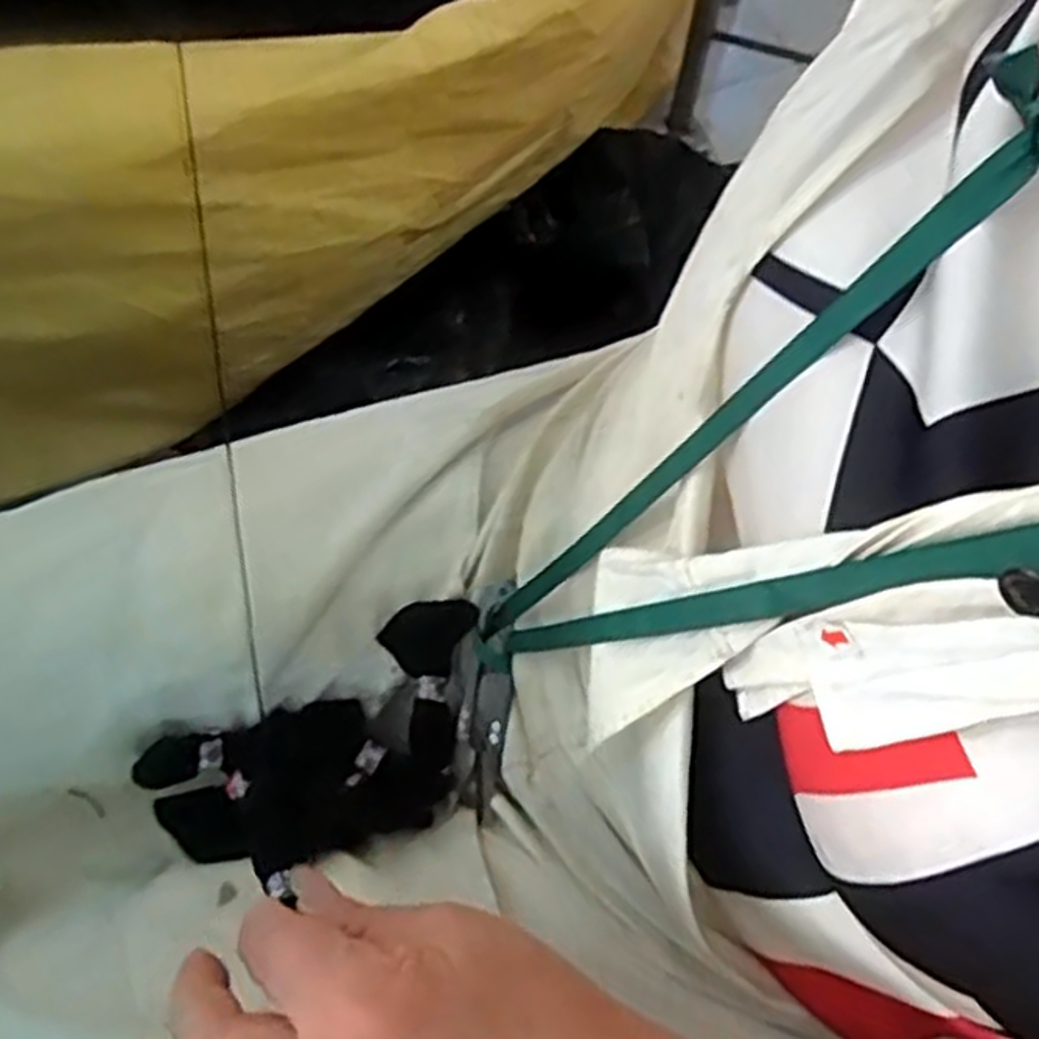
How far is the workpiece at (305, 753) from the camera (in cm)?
43.6
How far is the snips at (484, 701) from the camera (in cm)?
42.7
